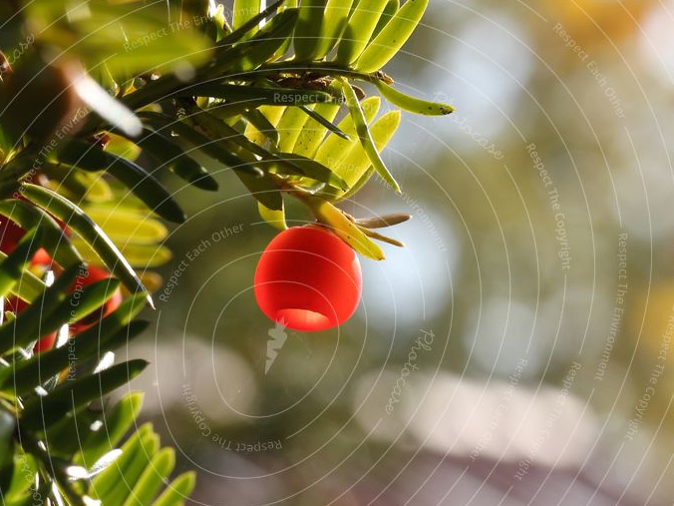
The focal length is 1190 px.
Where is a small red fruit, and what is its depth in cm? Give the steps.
Location: (308, 279)
Opposite edges: (259, 260), (360, 299)
Span in pixels = √((360 - 259)² + (299 - 260)²) = 108 px
Real span ≈ 1.1 cm
Depth = focal length · real span / span in pixels = 1190 · 1.1 / 108 = 12.1 cm
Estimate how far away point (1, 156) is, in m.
0.11
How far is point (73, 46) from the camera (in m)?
0.10
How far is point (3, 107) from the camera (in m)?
0.11
